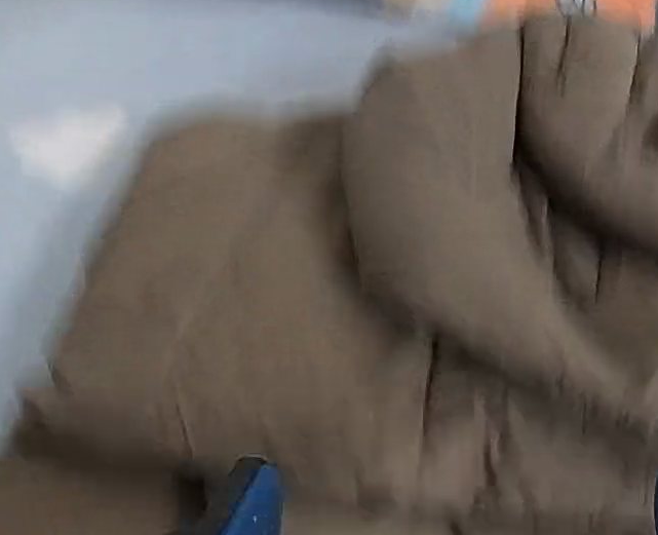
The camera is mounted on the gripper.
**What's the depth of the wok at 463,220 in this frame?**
not found

